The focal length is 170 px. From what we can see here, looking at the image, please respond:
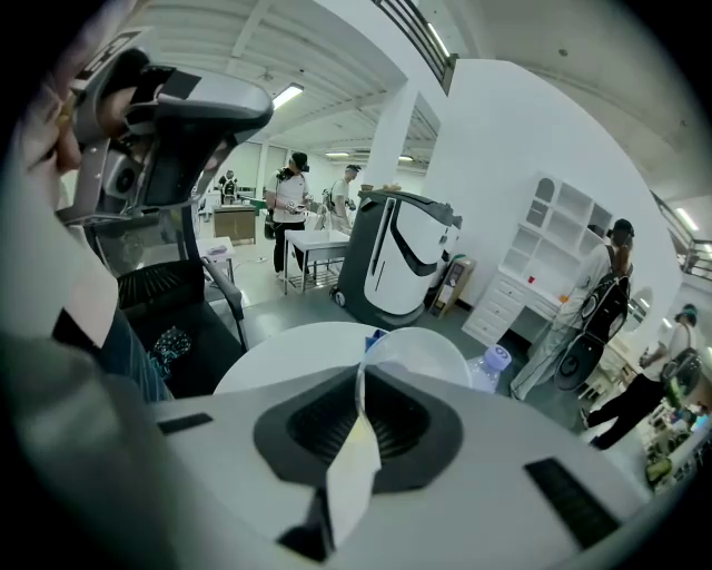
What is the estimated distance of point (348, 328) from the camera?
16.52 inches

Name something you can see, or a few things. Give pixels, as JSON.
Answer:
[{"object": "clear cup", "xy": [428, 347]}]

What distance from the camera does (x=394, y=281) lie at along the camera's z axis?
1110mm

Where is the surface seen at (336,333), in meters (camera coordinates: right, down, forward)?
(-0.066, 0.125, 0.397)

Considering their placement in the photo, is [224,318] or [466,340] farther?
[466,340]

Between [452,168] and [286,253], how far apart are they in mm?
2236

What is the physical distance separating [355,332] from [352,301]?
0.98 m

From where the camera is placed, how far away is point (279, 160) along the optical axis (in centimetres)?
458.1

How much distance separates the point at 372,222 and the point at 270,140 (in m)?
5.77

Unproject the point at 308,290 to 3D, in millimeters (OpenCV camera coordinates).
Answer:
(-560, 76, 1655)

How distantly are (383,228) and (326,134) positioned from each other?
4418mm

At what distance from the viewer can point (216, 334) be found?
470mm

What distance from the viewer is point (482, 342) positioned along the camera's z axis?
1450 mm

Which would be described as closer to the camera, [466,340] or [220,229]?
[466,340]

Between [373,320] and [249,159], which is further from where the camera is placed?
[249,159]

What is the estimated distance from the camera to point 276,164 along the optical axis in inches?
179.90

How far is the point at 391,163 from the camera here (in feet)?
4.74

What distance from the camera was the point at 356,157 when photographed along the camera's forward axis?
14.788 ft
